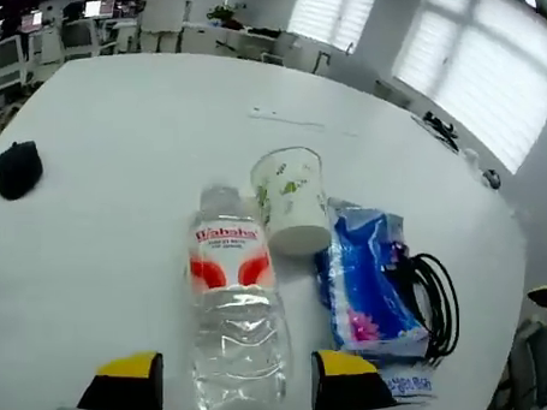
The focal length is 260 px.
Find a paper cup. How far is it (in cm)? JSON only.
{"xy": [285, 177], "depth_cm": 20.2}
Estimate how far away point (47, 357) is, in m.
0.125
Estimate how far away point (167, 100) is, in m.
0.394
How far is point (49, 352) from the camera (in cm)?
12.8
